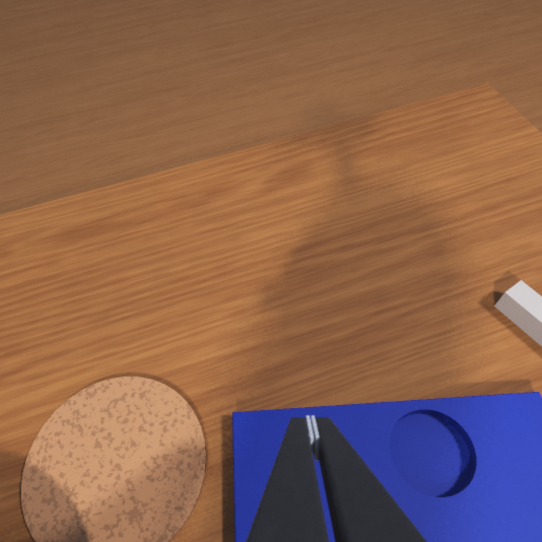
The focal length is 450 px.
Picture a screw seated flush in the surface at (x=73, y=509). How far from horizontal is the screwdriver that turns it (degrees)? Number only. 90
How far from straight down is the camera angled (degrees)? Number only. 34
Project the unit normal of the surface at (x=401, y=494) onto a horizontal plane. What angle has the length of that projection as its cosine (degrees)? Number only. 90
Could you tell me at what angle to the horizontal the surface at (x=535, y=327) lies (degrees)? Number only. 90
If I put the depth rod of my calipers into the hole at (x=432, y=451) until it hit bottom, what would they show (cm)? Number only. 0.8
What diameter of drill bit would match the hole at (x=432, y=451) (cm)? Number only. 4.3
